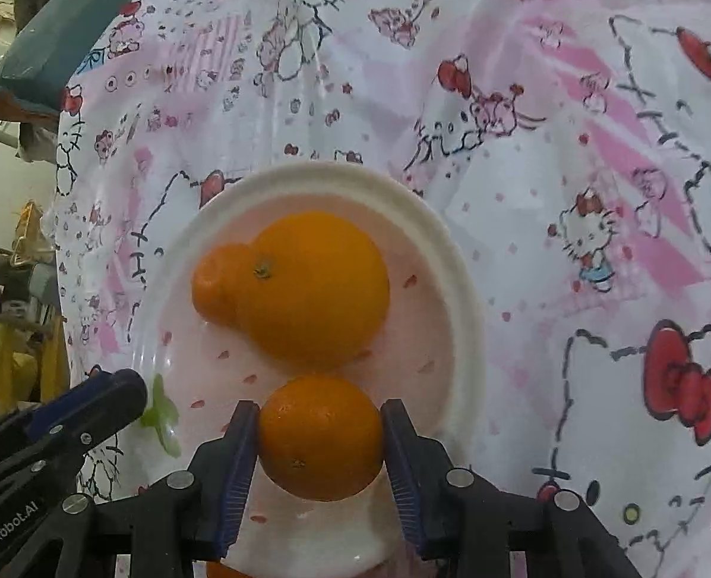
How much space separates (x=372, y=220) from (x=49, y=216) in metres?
2.002

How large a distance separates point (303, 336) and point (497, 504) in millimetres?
85

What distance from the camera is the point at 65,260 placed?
1.038 feet

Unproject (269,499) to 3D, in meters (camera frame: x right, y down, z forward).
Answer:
(-0.040, 0.102, 0.154)

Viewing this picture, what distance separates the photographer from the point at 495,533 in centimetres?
5.7

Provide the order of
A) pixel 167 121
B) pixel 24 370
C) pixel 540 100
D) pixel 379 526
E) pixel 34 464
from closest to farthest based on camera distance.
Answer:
pixel 34 464, pixel 379 526, pixel 540 100, pixel 167 121, pixel 24 370

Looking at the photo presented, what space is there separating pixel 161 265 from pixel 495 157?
0.193 m

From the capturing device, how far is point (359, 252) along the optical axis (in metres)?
0.137

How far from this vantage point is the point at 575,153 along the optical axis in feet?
0.410

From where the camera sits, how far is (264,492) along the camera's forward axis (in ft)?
0.518

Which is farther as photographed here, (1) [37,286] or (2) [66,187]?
(1) [37,286]

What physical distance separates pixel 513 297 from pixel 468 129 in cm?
8.2

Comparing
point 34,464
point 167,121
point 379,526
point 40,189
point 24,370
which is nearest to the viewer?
point 34,464

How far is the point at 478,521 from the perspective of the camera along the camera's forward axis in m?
0.061

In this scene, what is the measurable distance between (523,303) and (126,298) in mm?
246

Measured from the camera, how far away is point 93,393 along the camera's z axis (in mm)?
137

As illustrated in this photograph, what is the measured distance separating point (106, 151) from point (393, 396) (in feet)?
1.224

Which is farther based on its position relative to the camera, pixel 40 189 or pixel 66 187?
pixel 40 189

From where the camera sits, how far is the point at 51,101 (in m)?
0.280

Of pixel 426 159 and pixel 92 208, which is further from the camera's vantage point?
pixel 92 208

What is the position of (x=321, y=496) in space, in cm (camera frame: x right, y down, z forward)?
(-1.0, 6.7, 10.6)

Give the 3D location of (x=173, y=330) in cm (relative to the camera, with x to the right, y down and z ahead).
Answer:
(-11.0, 2.4, 20.2)

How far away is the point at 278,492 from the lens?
0.156 metres
